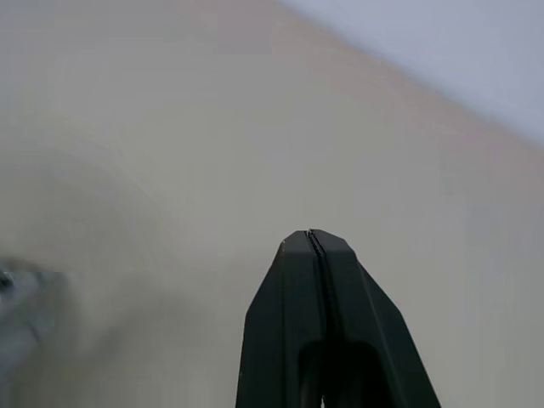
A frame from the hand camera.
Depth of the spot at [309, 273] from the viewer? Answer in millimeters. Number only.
70
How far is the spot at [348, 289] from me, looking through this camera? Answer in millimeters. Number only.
67
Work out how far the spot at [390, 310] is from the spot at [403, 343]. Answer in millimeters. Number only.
7
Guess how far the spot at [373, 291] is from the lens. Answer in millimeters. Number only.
69
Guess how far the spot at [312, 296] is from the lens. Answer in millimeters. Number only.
66
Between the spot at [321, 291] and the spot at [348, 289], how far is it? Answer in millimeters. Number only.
5
